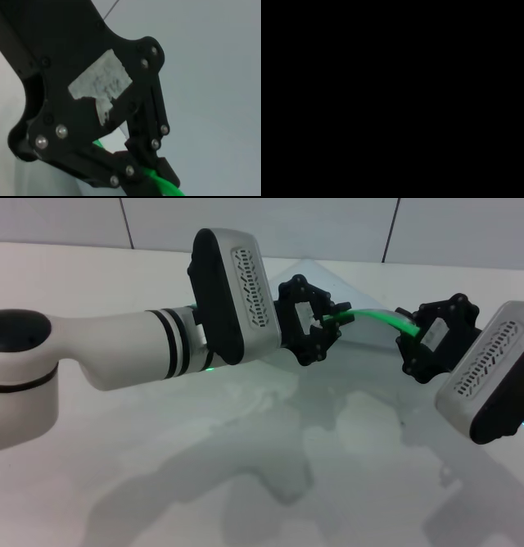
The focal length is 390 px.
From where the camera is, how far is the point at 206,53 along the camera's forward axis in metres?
0.476

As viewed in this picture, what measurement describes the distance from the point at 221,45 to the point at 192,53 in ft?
0.127

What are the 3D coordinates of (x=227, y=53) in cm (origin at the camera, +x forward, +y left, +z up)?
(45.8, -11.3, 5.2)

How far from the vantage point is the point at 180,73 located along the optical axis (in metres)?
0.500

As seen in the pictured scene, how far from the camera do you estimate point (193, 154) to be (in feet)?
1.590

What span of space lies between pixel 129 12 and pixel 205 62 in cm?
15.1

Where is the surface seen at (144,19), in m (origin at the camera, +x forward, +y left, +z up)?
(0.546, -0.019, 0.109)

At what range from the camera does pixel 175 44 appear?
0.508 meters

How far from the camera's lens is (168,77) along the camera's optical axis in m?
0.513

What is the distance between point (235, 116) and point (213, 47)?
3.41 inches

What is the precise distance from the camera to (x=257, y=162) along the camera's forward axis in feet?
1.409

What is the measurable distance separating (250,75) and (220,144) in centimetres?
8.7

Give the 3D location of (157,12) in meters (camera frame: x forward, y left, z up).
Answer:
(0.531, -0.036, 0.115)

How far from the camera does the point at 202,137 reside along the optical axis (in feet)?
1.563

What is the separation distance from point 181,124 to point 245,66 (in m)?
0.109

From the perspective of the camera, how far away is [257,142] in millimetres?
430

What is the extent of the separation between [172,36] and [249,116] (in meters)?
0.146

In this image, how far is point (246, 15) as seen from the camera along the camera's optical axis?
44.5 cm
